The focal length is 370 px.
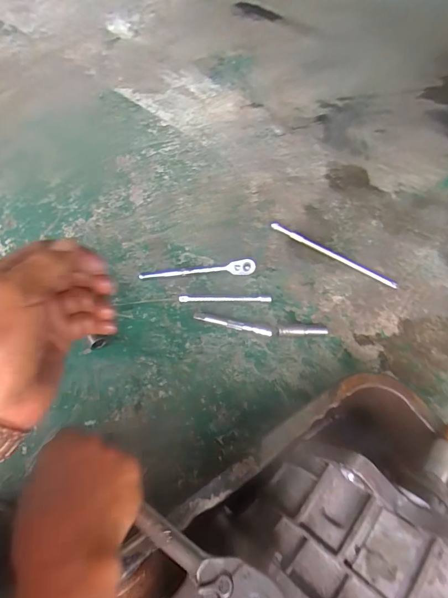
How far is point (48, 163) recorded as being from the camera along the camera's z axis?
748mm

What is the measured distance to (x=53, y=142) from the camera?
78.4 cm

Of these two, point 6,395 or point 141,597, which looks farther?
point 141,597

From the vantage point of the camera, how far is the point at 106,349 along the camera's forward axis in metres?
0.556

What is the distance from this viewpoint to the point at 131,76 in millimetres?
934

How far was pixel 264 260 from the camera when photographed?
67.2cm

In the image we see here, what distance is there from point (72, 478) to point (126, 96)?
84.7 centimetres

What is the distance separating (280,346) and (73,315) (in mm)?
374

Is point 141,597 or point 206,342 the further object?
point 206,342

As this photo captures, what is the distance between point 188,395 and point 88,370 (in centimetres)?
14.9

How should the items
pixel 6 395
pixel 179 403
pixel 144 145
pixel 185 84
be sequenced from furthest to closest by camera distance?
pixel 185 84
pixel 144 145
pixel 179 403
pixel 6 395

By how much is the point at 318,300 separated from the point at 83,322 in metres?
0.446

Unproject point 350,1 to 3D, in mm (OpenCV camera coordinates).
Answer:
(392, -919, 1144)

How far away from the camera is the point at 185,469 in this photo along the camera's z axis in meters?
0.484

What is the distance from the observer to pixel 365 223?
72.9 centimetres

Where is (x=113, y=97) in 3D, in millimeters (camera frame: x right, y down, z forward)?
(-255, -466, 855)

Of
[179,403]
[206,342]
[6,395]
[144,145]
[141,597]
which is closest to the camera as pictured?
[6,395]

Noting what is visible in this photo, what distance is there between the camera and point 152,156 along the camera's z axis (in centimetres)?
77.6

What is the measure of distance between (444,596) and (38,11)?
1.399 m

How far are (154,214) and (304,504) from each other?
539 millimetres

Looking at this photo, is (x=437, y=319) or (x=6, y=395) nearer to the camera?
(x=6, y=395)

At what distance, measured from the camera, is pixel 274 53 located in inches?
39.50

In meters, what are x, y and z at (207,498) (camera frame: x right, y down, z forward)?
(-0.017, 0.202, 0.375)
